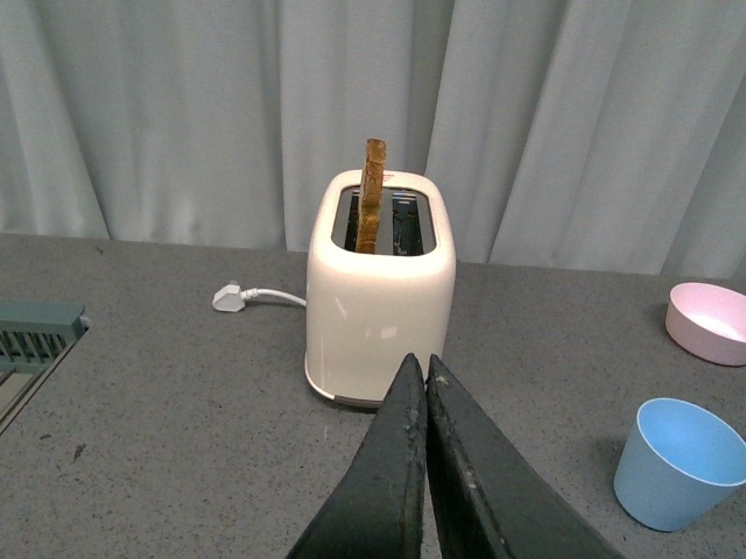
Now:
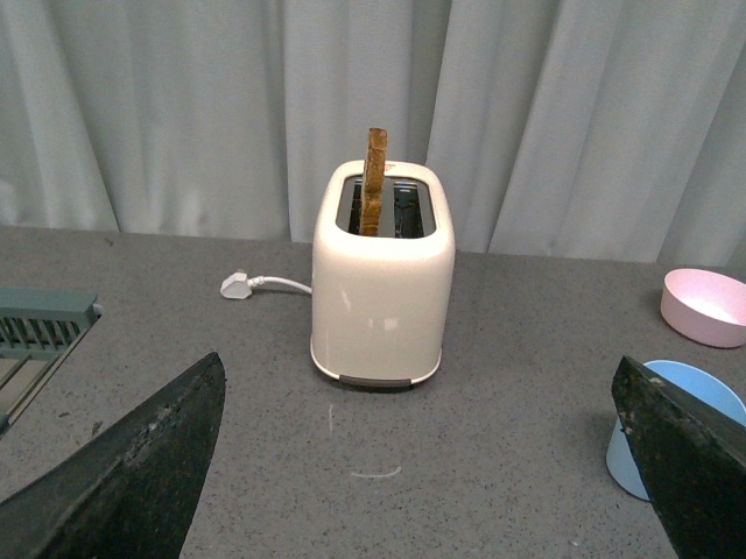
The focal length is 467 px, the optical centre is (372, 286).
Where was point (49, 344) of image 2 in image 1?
[34, 356]
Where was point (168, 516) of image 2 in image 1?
on the gripper
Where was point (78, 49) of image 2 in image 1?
[67, 52]
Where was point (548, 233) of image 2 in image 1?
[550, 244]
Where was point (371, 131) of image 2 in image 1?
[369, 142]
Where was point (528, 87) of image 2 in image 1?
[531, 95]
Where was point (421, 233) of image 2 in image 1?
[420, 249]
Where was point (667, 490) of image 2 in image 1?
on the gripper
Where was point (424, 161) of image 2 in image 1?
[424, 170]
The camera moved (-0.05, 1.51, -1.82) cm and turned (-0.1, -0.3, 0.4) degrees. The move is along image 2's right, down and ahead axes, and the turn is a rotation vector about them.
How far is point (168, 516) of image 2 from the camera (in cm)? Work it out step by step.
Same point in image 1: it moves with the camera, so can't triangulate
Depth by eye ≈ 7.8 cm
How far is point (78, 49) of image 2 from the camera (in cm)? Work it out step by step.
Same point in image 1: (67, 52)
Lens distortion: small
With the camera's turn undone = (67, 52) rotated by (0.1, 0.3, -0.4) degrees = (69, 54)
Parallax in x = 69 − 78 = -9 px, too small to triangulate
Depth by eye ≈ 59.0 cm
